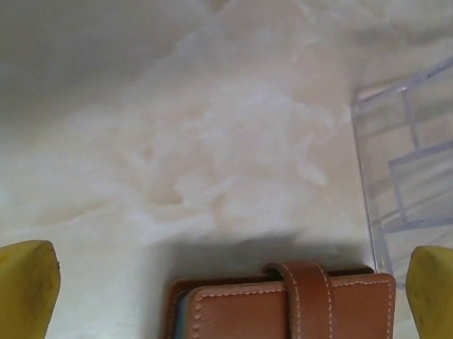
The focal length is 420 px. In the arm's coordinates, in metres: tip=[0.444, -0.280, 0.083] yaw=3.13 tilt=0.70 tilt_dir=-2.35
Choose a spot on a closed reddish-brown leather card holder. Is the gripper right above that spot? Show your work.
Closed reddish-brown leather card holder: pixel (279, 320)
Where the gripper would land: (144, 211)
Offset right in the image ~ 0.046 m
Offset up in the image ~ -0.042 m
Image right, in the arm's axes = (cos(yaw), sin(yaw)) = (cos(3.13), sin(3.13)) = (-1.000, 0.012)
Image up, in the arm's axes = (-sin(yaw), cos(yaw)) = (-0.012, -1.000)
Move = offset right * image right + offset up * image up = 0.046 * (-1.000, 0.012) + (-0.042) * (-0.012, -1.000) = (-0.045, 0.043) m
Goal = tip + move = (0.444, -0.280) + (-0.045, 0.043) = (0.399, -0.237) m
Distance to move = sqrt((-0.045)**2 + 0.043**2) = 0.062 m
Lined up (within 0.02 m)? 0.062 >= 0.02, so no
